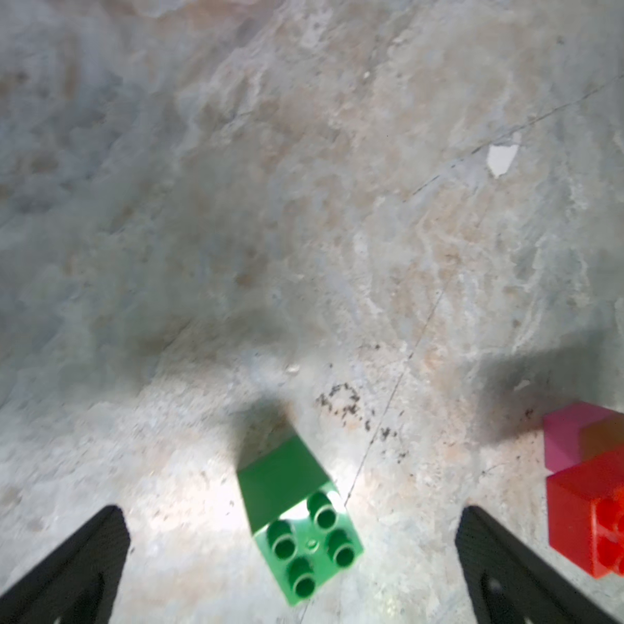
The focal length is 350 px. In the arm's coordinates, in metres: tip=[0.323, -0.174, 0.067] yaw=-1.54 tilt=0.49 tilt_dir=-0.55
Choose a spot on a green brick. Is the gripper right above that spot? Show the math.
Green brick: pixel (306, 538)
Spot straight below the gripper: (253, 432)
Offset right in the image ≈ 0.011 m
Offset up in the image ≈ -0.022 m
Image right, in the arm's axes = (cos(yaw), sin(yaw)) = (cos(-1.54), sin(-1.54)) = (0.031, -1.000)
Image up, in the arm's axes = (-sin(yaw), cos(yaw)) = (1.000, 0.031)
Move = offset right × image right + offset up × image up = 0.011 × (0.031, -1.000) + (-0.022) × (1.000, 0.031) = (-0.022, -0.012) m
New position = tip + move = (0.323, -0.174) + (-0.022, -0.012) = (0.301, -0.186) m
Length of the move = √((-0.022)² + (-0.012)²) = 0.025 m
Lined up (within 0.02 m)? 0.025 ≥ 0.02, so no
